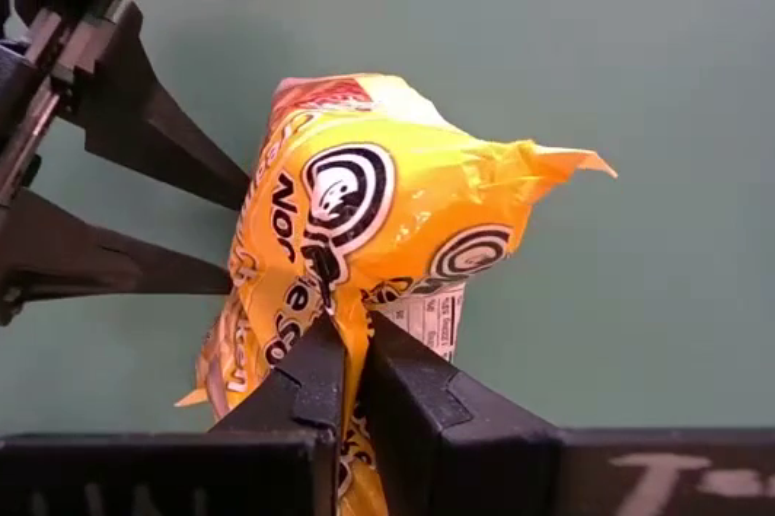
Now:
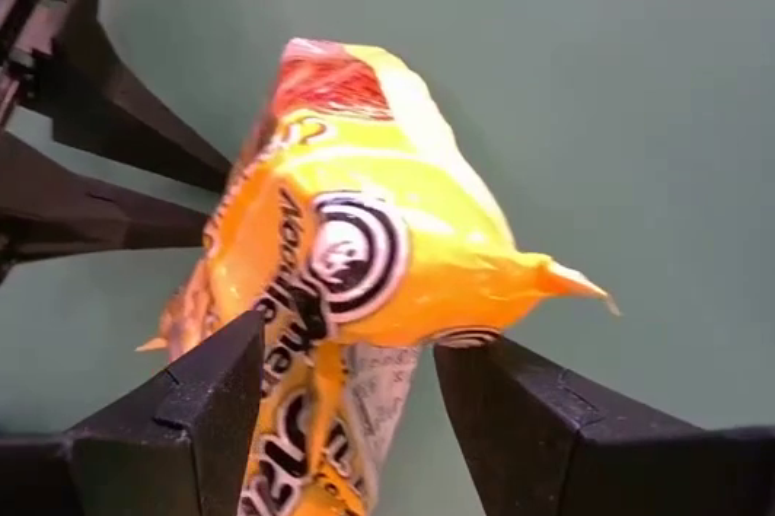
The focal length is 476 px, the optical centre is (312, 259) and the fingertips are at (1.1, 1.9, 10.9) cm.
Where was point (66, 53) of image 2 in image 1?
[106, 71]
